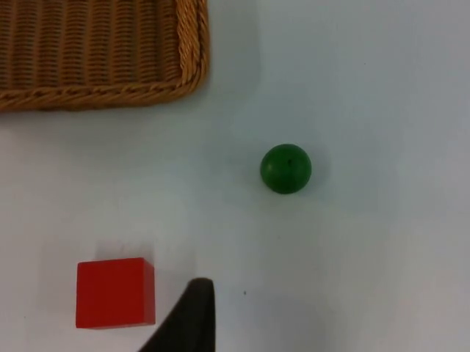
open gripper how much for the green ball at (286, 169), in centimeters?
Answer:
4.4 cm
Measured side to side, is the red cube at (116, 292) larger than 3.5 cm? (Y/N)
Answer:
Y
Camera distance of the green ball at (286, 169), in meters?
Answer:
0.378 m
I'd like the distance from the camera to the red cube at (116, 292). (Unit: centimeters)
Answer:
33.0 cm
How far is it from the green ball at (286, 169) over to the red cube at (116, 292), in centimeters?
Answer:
16.7 cm
